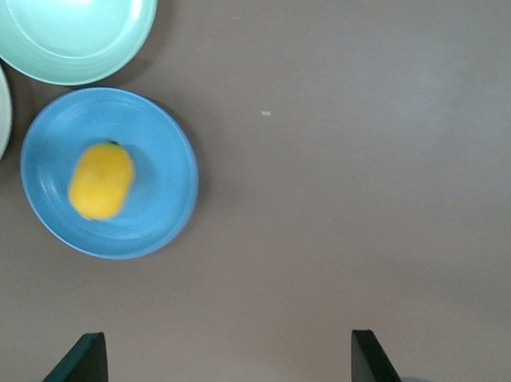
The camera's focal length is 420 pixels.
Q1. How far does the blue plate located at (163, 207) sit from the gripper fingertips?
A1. 339 millimetres

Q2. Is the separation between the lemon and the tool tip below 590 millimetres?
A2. yes

